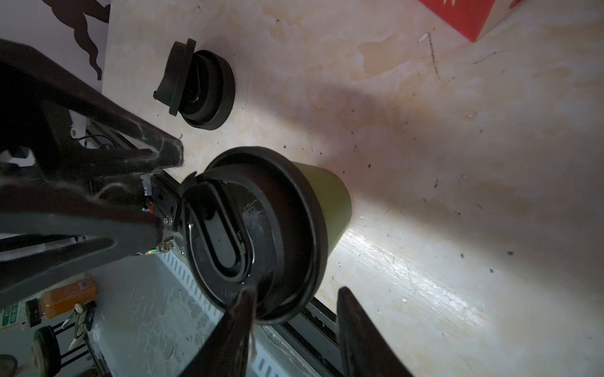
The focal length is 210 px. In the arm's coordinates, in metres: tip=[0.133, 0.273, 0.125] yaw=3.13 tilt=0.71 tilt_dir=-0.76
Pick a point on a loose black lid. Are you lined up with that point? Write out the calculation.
Loose black lid: pixel (202, 88)
Spot straight below the gripper: (295, 295)
Gap right in the image ≈ -0.172 m
Gap up in the image ≈ 0.149 m
Image right, in the arm's axes = (cos(yaw), sin(yaw)) = (cos(3.13), sin(3.13)) = (-1.000, 0.012)
Image up, in the arm's axes = (-sin(yaw), cos(yaw)) = (-0.012, -1.000)
Move = gap right · image right + gap up · image up = -0.172 · (-1.000, 0.012) + 0.149 · (-0.012, -1.000) = (0.170, -0.151) m
Target = tip + move = (0.133, 0.273) + (0.170, -0.151) = (0.303, 0.122) m
Distance to move = √(0.170² + (-0.151)²) = 0.227 m
Lined up (within 0.02 m)? 0.227 ≥ 0.02, so no
